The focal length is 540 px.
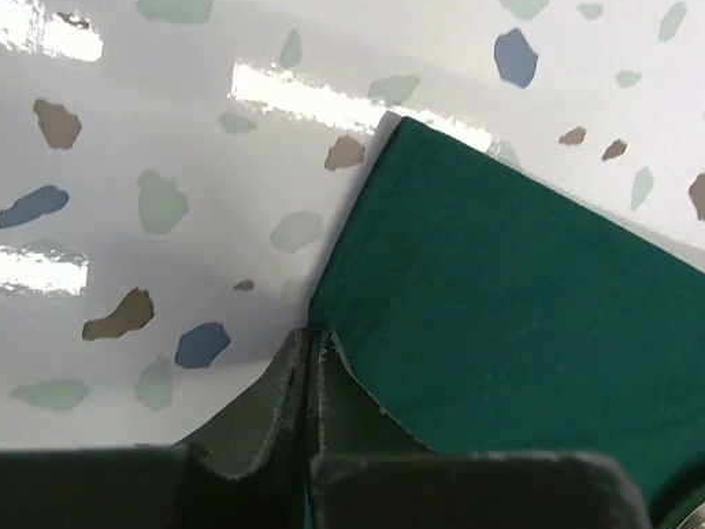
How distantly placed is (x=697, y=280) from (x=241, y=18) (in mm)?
172

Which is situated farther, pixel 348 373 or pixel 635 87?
pixel 635 87

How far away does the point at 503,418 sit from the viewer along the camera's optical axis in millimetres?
184

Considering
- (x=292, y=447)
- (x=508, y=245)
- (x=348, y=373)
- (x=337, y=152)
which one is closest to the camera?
(x=292, y=447)

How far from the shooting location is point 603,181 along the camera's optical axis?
0.540 feet

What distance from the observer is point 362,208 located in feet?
0.469

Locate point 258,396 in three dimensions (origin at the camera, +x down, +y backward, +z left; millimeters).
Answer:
(24, -97, 17)

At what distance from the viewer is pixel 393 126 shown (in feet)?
0.454

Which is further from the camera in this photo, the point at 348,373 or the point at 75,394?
the point at 75,394

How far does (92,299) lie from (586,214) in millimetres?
142

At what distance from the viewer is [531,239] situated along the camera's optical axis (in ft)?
0.530

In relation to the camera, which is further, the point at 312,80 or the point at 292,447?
the point at 312,80

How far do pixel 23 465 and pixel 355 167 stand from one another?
11.5cm

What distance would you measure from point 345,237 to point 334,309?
0.021 metres

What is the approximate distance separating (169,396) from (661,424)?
0.600 feet

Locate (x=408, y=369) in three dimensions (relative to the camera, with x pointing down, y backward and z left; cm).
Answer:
(3.2, -16.6, -1.7)

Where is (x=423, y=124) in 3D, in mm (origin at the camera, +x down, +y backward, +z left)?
(-37, -141, -19)

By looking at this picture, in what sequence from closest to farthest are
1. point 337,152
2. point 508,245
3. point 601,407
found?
point 337,152 → point 508,245 → point 601,407

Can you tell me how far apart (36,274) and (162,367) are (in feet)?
0.129

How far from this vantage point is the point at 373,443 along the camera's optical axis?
0.248 feet

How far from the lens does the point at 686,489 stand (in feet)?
0.744

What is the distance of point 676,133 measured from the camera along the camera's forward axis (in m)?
0.167

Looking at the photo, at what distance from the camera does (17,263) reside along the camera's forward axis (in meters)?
0.123
